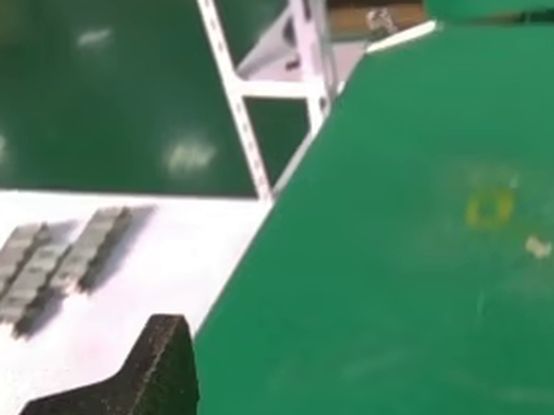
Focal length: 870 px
[INFO] depth offset point [139, 296] relative to point [302, 364]: 9.7 in.
[INFO] measured distance point [455, 86] to point [247, 306]: 11.7 in.
[INFO] distance between point [302, 364] and point [439, 253]: 4.9 in.
[INFO] point [439, 253] vs point [455, 86] closest: Point [439, 253].
[INFO] point [485, 259] camera range: 21.4 in.
[INFO] range to point [247, 306]: 21.6 in.
[INFO] point-to-point distance point [509, 298]–point [139, 296]: 13.6 in.
